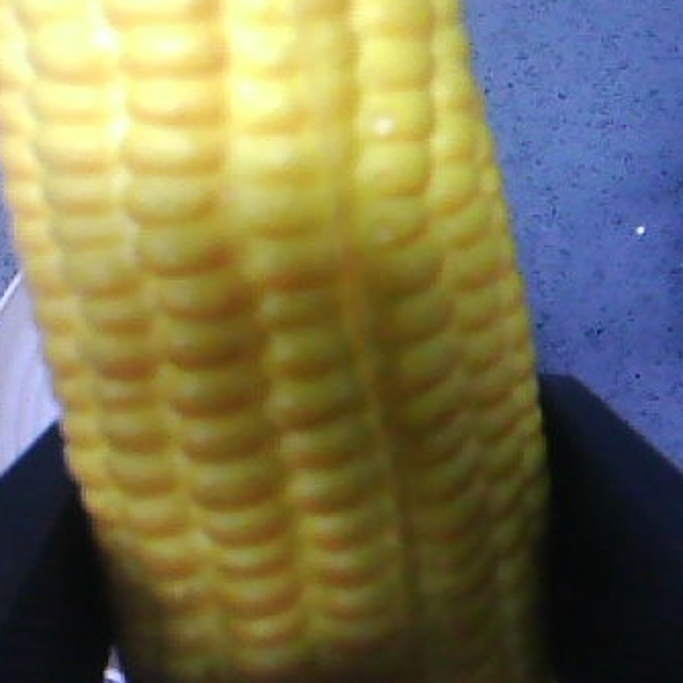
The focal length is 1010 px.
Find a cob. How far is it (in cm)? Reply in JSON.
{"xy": [254, 187], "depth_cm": 7.8}
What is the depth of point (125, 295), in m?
0.081
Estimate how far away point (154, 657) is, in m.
0.093
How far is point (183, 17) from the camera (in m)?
0.075
